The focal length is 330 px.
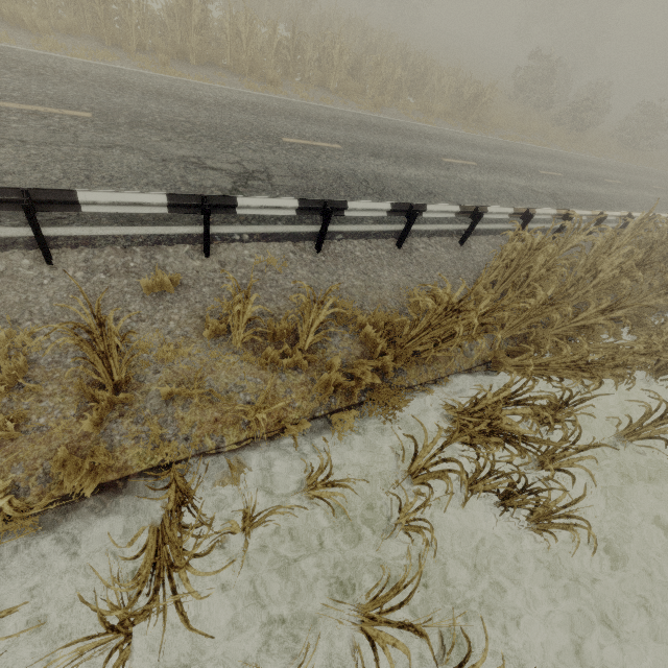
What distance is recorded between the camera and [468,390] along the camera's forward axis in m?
5.85

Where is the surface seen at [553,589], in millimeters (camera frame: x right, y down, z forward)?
(2924, 3396, 4445)

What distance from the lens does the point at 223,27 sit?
13.3 meters

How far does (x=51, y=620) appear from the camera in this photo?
9.86 feet

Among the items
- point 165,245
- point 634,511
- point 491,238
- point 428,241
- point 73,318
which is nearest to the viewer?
point 73,318

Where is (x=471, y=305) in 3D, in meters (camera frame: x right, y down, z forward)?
(1.86, -0.39, 4.52)

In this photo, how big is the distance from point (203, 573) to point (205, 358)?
2.35 metres

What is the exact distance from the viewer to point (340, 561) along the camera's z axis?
395cm

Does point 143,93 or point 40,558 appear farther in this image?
point 143,93

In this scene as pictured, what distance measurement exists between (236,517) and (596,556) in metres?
5.23

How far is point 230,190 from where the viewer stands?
650 centimetres

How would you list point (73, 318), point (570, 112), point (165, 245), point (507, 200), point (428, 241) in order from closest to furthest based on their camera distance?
point (73, 318), point (165, 245), point (428, 241), point (507, 200), point (570, 112)

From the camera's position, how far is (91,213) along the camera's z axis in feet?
16.6

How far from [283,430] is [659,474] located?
731 cm

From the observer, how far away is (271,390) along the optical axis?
427cm

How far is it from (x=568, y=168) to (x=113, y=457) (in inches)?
829

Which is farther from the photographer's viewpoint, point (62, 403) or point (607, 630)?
point (607, 630)

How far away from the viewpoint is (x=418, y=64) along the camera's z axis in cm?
1773

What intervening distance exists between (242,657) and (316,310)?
3601 mm

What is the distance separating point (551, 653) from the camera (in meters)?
3.96

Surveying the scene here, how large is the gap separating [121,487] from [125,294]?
248cm

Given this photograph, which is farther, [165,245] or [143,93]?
[143,93]
